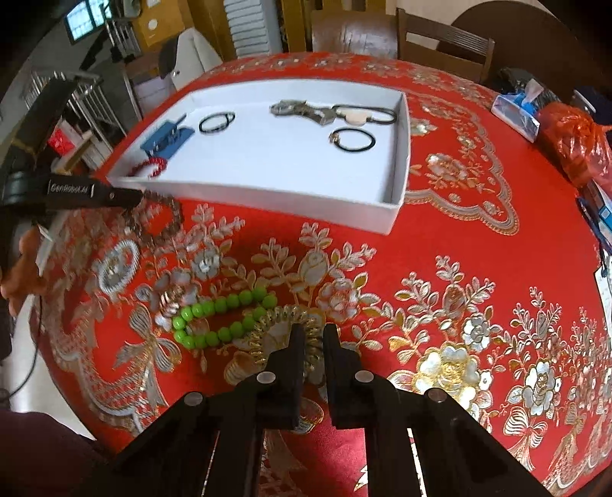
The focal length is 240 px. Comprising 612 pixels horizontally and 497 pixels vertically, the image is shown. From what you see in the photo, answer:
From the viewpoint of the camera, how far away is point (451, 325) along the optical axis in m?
0.135

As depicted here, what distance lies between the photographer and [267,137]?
0.745 feet

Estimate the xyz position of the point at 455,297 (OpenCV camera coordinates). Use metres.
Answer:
(0.103, 0.018, 0.142)

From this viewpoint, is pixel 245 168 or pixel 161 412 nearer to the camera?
pixel 161 412

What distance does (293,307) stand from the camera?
0.150 m

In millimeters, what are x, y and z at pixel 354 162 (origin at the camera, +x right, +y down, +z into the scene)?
(42, -100, 199)

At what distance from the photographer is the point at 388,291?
150 millimetres

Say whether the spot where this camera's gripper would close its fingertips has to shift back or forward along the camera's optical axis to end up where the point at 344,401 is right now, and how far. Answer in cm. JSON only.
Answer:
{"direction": "back", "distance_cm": 5.8}

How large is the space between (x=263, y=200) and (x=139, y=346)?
0.153 meters

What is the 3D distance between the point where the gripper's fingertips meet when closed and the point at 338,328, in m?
0.022

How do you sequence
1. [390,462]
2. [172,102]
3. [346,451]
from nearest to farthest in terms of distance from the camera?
[390,462]
[346,451]
[172,102]

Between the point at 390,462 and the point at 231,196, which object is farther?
the point at 231,196

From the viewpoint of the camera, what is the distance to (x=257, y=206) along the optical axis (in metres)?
0.183

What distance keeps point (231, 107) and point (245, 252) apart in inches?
10.46

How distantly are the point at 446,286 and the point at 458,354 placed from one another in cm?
4.8

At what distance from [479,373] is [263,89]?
0.401 m

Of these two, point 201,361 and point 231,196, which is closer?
point 201,361

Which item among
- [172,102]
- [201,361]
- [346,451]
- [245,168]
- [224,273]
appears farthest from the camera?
[172,102]

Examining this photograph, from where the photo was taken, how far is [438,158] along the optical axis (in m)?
0.202

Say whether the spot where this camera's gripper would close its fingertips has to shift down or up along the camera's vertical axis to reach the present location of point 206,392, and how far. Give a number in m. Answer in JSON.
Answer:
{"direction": "down", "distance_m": 0.043}

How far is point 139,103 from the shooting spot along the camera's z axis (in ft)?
2.113

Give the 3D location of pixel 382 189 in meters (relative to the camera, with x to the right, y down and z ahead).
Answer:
(0.062, -0.069, 0.183)

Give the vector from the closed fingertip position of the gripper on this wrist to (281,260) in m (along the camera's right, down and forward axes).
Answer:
(-0.020, -0.044, 0.036)

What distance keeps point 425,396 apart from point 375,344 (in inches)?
2.75

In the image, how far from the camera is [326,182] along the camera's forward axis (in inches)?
7.48

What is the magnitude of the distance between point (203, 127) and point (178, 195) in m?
0.140

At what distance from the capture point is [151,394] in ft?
0.424
